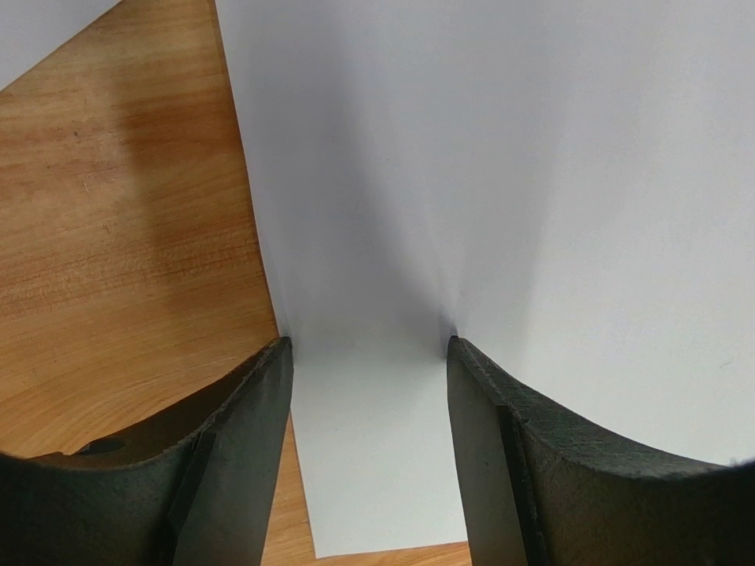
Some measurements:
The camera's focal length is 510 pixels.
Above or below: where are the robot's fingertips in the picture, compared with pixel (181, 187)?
In the picture, the robot's fingertips are below pixel (181, 187).
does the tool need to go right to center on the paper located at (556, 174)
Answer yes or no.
Yes
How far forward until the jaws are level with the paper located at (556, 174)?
That'd be 3.6 cm.
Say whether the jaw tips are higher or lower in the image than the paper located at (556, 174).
The jaw tips are lower in the image.
